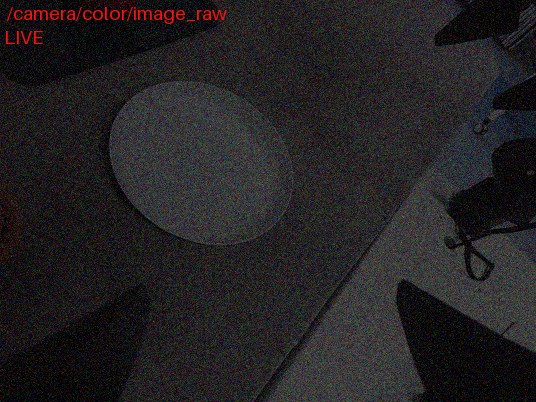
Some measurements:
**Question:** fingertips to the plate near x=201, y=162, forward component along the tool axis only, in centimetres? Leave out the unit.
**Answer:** 27.9

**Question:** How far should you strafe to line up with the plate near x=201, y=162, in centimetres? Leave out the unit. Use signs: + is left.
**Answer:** +7.7

